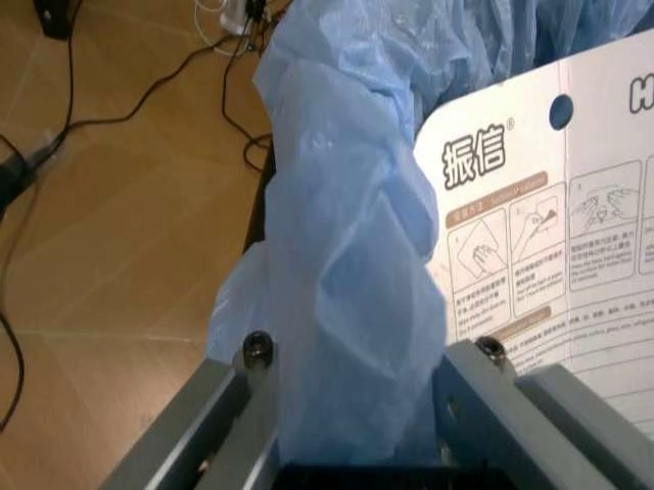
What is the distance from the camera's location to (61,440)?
0.645m

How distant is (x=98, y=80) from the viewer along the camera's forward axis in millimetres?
933

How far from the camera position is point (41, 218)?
76.6 cm

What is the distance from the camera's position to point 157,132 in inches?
37.00

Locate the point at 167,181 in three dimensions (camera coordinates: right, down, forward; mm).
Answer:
(-430, -144, 899)

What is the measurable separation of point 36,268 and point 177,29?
69.7 centimetres

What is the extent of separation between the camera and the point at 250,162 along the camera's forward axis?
1004 mm

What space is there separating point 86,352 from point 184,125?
525mm

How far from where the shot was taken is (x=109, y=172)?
85.7 centimetres

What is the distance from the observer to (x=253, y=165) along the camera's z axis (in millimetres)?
1004

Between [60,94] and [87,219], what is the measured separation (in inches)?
11.95

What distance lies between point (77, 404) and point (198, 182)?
480 mm

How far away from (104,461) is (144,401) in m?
0.102

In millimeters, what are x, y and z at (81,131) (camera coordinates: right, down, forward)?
(-645, -240, 868)

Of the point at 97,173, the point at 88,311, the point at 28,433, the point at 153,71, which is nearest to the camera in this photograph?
the point at 28,433

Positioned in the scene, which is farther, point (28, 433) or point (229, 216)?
point (229, 216)

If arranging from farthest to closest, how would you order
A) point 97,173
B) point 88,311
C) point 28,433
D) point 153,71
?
1. point 153,71
2. point 97,173
3. point 88,311
4. point 28,433

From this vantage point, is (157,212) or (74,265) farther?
(157,212)

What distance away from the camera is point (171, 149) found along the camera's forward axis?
3.066ft

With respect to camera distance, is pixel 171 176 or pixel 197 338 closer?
pixel 197 338

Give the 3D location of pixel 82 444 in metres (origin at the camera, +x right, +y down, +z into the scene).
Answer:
(-0.480, 0.283, 0.653)

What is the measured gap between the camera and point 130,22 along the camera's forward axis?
1037 millimetres

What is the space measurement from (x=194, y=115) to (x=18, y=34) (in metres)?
0.477
